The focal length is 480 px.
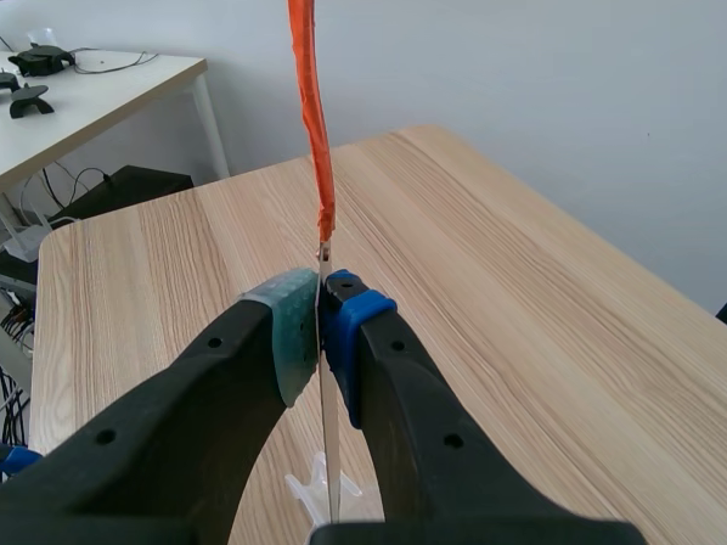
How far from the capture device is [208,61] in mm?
1192

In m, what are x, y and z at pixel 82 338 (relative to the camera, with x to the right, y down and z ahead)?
(-0.290, 0.068, 0.487)

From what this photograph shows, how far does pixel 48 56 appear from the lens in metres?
1.160

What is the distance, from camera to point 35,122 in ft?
3.169

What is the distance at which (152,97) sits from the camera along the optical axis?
1.069 m

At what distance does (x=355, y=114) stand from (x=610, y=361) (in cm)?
85.5

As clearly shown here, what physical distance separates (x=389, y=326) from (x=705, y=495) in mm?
358

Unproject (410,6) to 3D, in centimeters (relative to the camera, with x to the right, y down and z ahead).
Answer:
(8.9, -50.5, 90.0)

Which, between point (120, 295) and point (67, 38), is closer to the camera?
point (120, 295)

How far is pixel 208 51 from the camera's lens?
1.171 metres

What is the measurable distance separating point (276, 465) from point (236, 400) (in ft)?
1.019

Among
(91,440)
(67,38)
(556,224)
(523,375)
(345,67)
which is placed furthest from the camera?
(67,38)

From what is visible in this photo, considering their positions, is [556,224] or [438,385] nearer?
[438,385]

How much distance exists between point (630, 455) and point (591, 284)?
7.44 inches

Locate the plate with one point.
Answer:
[327, 400]

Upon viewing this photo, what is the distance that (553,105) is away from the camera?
896 mm

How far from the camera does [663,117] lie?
2.680 feet

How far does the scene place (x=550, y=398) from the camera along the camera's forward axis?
39.3 cm
